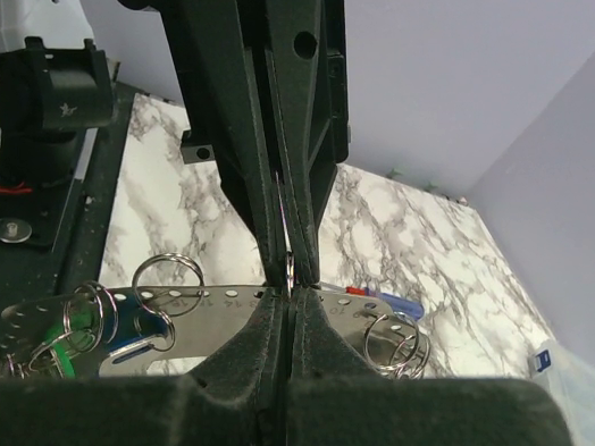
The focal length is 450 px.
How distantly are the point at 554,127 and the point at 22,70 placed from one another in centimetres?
85.5

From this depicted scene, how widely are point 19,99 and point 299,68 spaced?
1.043 feet

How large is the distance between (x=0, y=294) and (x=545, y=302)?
2.627 ft

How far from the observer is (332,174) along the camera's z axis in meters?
0.20

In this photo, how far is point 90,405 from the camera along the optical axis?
0.03 metres

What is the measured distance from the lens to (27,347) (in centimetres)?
16.0

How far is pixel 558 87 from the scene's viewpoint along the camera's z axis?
0.84m

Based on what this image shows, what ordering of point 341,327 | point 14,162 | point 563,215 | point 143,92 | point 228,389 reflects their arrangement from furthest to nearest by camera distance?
point 563,215 > point 143,92 > point 14,162 > point 341,327 > point 228,389

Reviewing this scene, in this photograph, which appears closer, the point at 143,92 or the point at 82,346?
the point at 82,346

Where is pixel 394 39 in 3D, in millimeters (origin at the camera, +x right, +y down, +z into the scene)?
(159, -299, 729)

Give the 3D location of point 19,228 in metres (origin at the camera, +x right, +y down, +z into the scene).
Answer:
(-0.255, 0.006, 0.414)

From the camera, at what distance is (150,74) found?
70.8 centimetres

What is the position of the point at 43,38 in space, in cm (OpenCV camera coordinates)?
(-20.5, -14.9, 37.0)

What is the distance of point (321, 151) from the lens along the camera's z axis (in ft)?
0.66

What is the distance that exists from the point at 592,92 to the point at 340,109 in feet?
2.61

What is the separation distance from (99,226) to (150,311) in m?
0.36

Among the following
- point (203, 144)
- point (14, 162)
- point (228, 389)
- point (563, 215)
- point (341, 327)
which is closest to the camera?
point (228, 389)

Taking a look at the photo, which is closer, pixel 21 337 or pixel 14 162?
pixel 21 337

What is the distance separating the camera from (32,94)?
368mm

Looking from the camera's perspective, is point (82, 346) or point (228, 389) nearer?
point (228, 389)

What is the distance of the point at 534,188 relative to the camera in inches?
33.30

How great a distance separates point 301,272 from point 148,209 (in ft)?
1.32

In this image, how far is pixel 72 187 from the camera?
48.4cm
